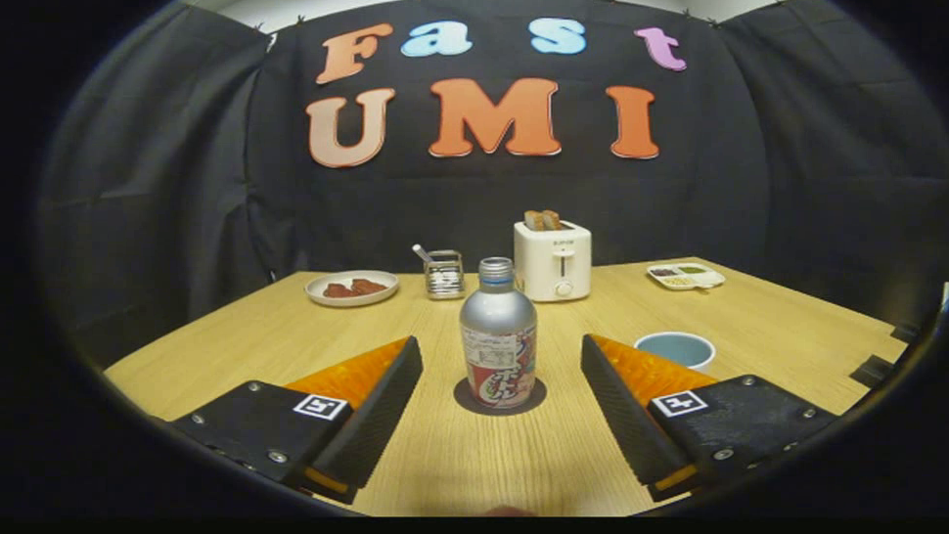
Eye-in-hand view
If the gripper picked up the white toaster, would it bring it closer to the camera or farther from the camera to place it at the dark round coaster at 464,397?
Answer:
closer
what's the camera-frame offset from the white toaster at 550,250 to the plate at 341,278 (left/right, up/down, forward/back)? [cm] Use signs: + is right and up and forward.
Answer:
[-44.6, -8.9, 16.3]
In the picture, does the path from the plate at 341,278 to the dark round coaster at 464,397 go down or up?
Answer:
down
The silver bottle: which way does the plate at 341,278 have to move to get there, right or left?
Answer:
right
